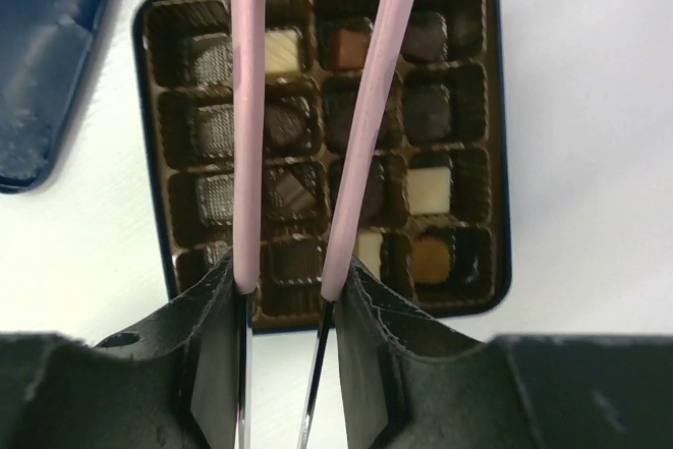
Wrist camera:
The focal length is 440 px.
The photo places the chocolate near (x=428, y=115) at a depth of 0.24 m.
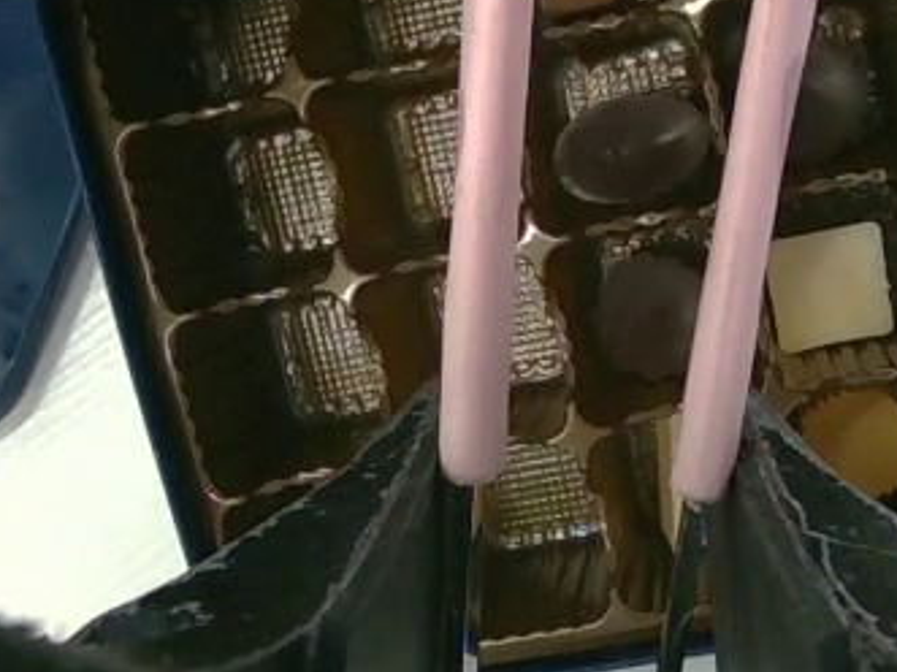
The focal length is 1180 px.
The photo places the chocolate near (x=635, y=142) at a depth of 0.23 m.
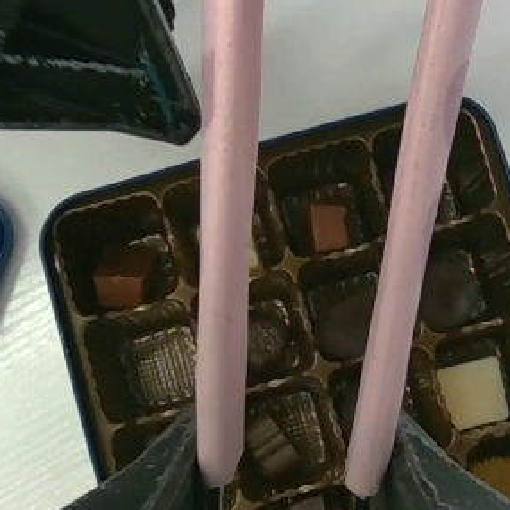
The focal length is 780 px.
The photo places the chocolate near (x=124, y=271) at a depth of 0.31 m.
